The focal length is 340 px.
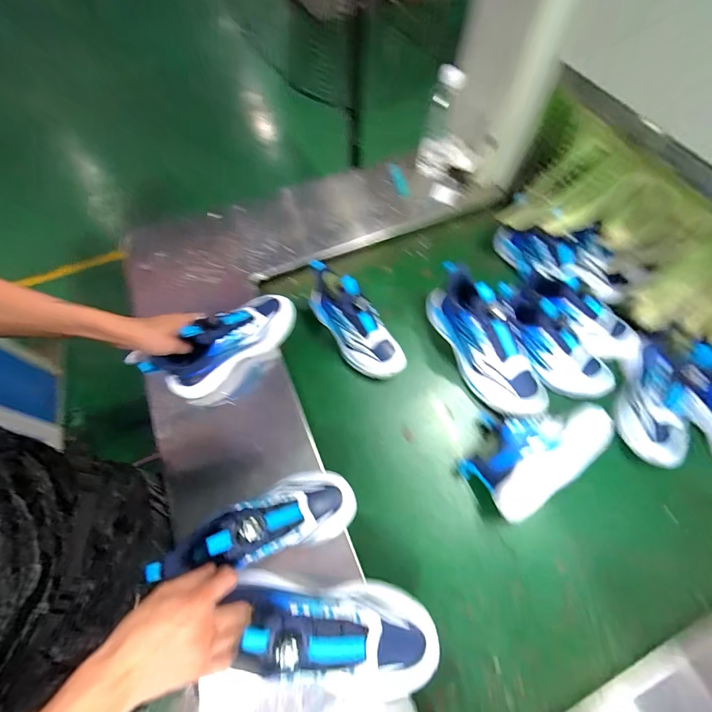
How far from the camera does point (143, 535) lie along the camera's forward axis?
1.477ft

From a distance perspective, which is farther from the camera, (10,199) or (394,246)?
(10,199)

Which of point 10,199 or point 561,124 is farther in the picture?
point 10,199

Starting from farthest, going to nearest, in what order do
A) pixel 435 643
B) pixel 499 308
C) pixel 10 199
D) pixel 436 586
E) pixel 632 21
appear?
pixel 10 199
pixel 632 21
pixel 499 308
pixel 436 586
pixel 435 643

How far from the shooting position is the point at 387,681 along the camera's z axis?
38.9cm

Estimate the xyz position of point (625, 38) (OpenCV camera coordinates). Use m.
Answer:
(0.518, -0.613, 0.649)

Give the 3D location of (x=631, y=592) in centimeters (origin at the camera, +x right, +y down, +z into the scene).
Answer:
(38.7, 33.1, 48.3)

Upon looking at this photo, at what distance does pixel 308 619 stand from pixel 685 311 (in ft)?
2.357

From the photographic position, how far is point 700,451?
0.546 m

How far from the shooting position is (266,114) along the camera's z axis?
2154mm

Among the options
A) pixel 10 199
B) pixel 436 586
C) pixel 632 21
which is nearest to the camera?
pixel 436 586

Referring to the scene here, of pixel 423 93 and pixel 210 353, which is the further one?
pixel 423 93

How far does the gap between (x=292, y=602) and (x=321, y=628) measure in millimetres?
40

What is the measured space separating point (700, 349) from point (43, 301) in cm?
89.8

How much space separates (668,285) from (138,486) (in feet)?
2.889

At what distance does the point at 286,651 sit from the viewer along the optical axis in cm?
33.3

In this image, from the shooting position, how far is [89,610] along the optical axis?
1.175 feet

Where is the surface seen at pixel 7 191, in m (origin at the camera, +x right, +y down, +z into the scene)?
(-1.713, -0.813, 1.621)

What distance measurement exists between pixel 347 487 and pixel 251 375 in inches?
11.94

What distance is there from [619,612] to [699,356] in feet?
1.275

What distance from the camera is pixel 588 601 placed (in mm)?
483

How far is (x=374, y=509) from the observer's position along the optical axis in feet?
1.748

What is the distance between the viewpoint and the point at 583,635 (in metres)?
0.463
